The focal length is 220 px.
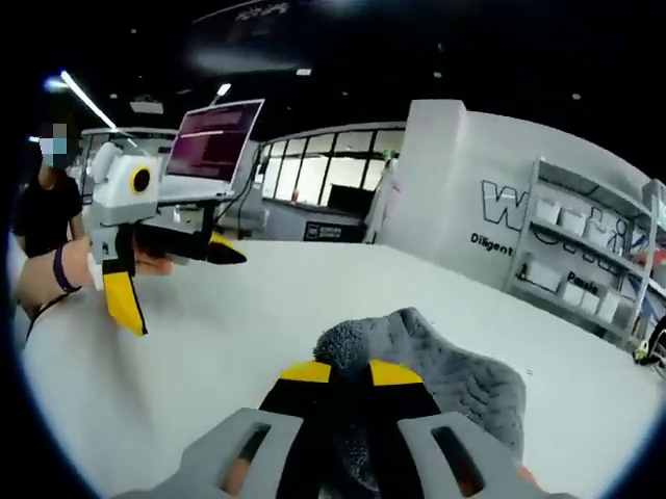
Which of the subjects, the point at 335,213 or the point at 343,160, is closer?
the point at 335,213

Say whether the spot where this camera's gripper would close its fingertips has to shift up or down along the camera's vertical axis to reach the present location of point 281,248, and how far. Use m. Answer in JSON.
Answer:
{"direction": "up", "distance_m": 0.085}

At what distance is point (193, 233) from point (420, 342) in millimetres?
255

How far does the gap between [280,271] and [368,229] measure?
2.20 meters

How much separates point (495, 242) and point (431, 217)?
0.82m

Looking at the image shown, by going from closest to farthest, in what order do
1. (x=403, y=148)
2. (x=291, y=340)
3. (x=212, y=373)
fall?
(x=212, y=373) → (x=291, y=340) → (x=403, y=148)

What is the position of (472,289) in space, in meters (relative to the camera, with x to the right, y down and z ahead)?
(0.420, 0.099, 0.642)

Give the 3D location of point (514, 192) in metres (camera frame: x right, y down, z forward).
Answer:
(1.865, -0.744, 1.835)

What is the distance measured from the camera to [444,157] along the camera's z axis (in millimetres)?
2171

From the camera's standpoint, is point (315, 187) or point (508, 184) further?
point (315, 187)

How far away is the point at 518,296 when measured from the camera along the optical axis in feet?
5.88

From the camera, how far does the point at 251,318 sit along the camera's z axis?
24.8cm

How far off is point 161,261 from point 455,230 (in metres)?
2.64

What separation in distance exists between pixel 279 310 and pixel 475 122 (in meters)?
3.00

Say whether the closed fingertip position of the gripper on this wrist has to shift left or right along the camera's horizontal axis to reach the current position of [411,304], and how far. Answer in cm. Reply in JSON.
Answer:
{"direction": "right", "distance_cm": 11.8}

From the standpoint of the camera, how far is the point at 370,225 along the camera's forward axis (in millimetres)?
2525

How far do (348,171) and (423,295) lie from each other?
395.2 cm

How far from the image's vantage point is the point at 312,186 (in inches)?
183.95

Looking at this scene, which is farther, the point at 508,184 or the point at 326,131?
the point at 326,131

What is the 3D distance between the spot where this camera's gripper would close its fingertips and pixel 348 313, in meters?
0.20

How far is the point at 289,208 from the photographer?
7.491 ft

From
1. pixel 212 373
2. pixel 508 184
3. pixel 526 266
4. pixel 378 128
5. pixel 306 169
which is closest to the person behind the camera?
pixel 212 373

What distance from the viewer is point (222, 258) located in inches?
8.65

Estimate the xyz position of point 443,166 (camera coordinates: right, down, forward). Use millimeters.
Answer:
(1123, -1073, 2203)

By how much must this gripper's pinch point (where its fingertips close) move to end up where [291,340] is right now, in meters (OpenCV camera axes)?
(-0.073, 0.036, 0.104)

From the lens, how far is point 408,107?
8.604 feet

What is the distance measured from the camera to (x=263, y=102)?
41.0 cm
